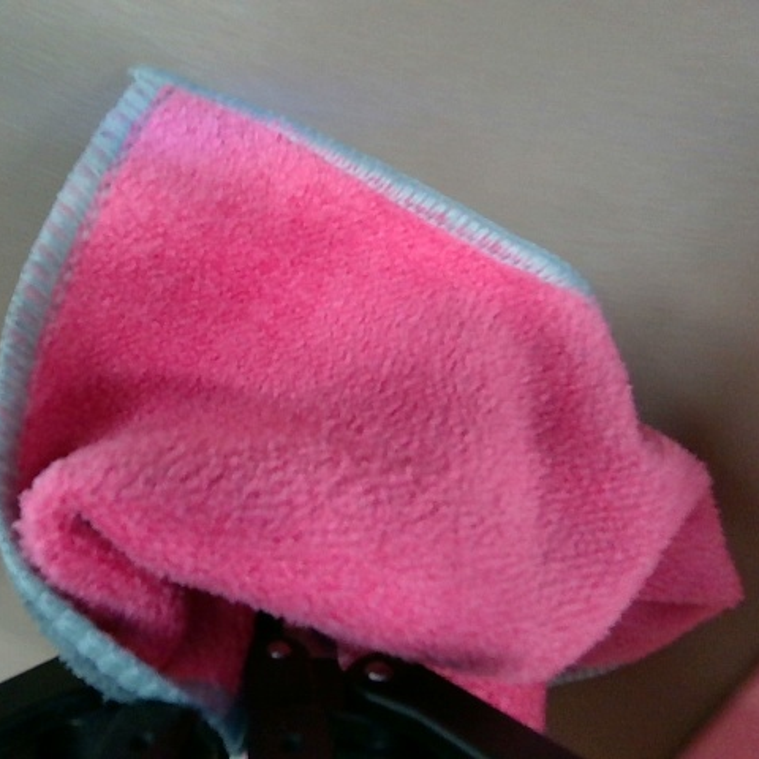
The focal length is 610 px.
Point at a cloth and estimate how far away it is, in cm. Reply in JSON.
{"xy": [342, 475], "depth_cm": 11.0}
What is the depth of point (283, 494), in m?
0.10
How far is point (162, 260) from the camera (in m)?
0.13
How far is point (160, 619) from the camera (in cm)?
10.3
